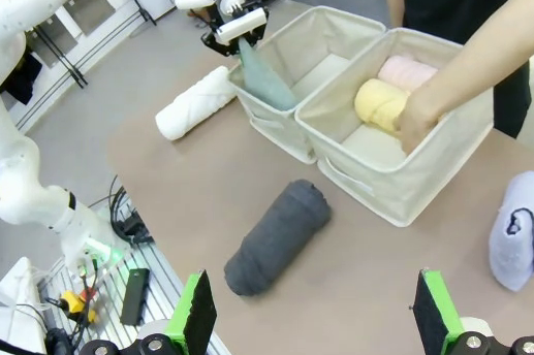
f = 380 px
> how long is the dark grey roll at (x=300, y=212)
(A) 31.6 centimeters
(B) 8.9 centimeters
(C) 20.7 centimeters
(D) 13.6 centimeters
C
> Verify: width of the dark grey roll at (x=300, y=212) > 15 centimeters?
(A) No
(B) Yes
A
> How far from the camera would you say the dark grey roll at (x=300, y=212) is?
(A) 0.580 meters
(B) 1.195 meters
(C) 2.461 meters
A
